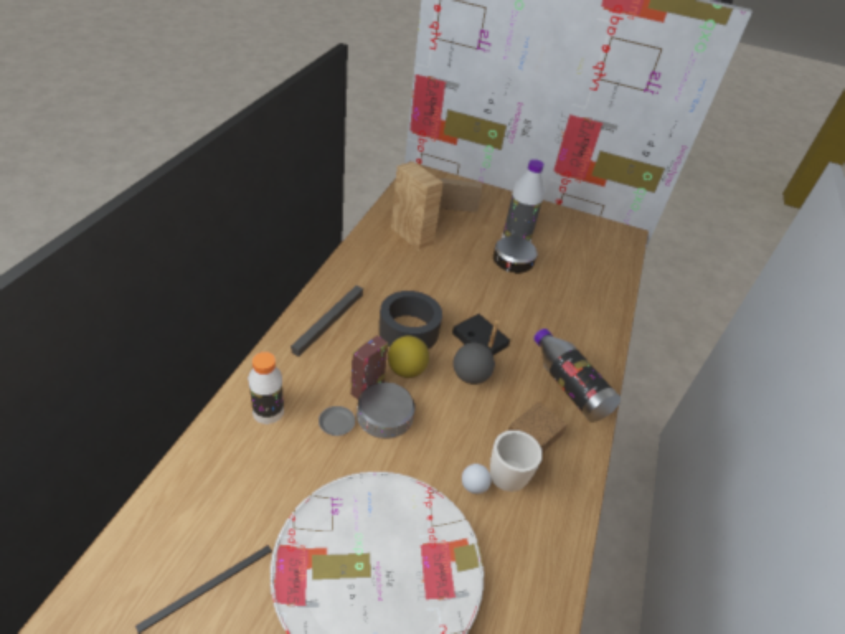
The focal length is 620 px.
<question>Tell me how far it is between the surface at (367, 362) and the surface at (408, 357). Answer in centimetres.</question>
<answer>8</answer>
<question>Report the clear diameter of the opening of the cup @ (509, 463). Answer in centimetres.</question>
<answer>6</answer>
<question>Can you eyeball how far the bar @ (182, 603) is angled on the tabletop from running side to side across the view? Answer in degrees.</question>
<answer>38</answer>
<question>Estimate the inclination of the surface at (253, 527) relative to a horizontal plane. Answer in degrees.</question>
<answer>0</answer>
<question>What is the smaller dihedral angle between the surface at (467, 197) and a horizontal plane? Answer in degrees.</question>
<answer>90</answer>
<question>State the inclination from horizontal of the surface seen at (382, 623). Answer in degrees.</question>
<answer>0</answer>
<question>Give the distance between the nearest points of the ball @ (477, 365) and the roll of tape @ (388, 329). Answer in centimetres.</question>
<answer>5</answer>
